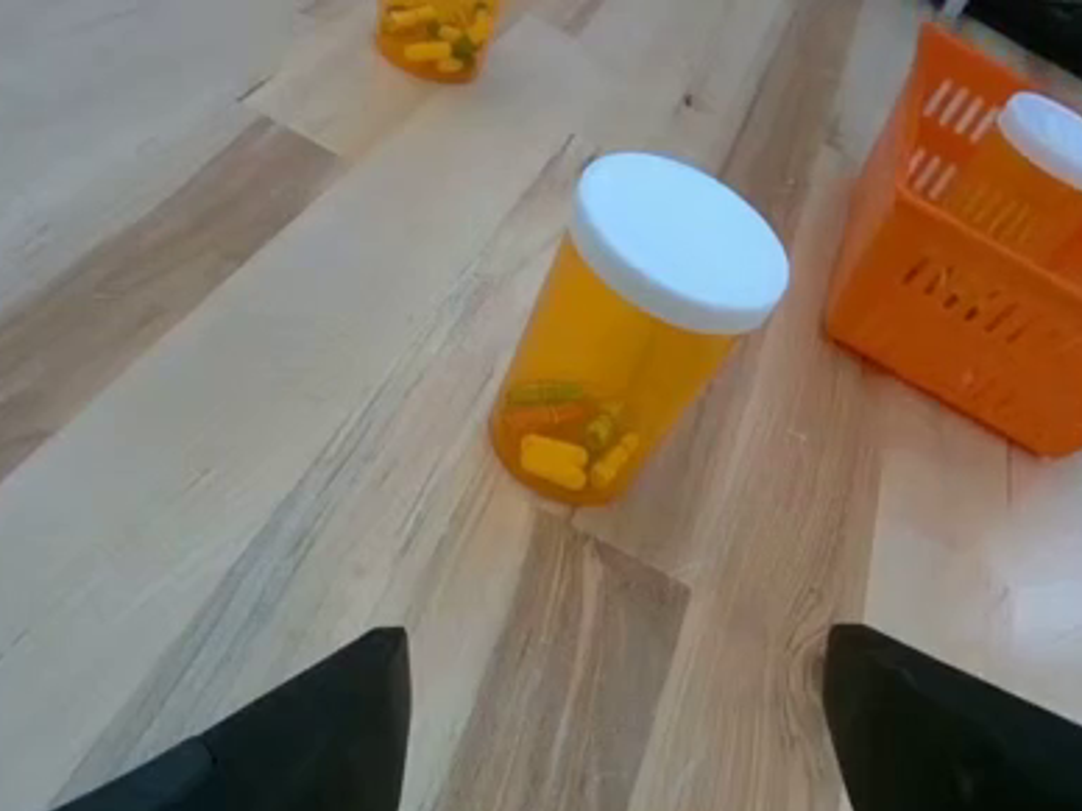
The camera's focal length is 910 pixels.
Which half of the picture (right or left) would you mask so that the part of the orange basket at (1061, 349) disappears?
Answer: right
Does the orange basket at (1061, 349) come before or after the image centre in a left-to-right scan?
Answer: after
